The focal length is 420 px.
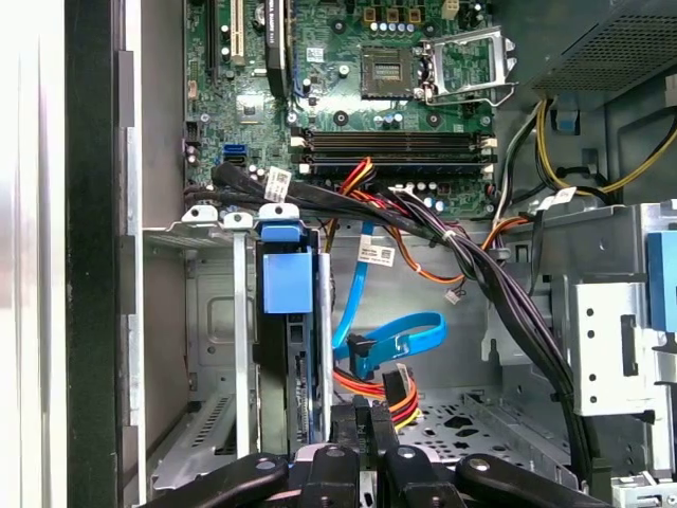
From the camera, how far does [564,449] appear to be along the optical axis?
246 millimetres

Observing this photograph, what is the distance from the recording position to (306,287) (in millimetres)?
185

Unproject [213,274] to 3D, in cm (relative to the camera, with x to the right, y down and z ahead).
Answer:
(-9.7, 1.3, 33.0)

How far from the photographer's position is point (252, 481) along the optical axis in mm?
98

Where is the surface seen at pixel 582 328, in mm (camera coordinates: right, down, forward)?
(113, 32, 191)

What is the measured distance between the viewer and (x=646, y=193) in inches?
12.37

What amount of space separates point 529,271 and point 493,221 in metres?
0.061

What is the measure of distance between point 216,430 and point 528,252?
23.4cm

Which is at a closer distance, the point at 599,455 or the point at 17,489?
the point at 599,455

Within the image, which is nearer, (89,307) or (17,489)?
(89,307)

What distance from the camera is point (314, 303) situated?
19.5 centimetres

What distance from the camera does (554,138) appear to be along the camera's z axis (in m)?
0.356

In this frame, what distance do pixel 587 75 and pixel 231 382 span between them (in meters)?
0.346

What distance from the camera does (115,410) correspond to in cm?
16.1

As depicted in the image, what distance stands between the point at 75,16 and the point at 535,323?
26.4 centimetres

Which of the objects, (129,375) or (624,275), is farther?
(624,275)

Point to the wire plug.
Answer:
[394, 379]

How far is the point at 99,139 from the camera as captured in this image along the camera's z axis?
0.163 meters
